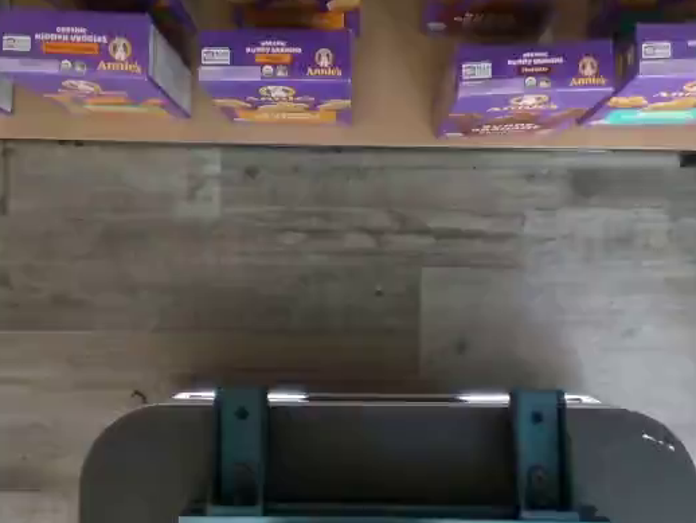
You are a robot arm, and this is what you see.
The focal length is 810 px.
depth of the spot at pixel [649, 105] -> 82.2 centimeters.
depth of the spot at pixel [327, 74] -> 72.8 centimeters.
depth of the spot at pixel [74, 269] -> 99.8 centimeters.
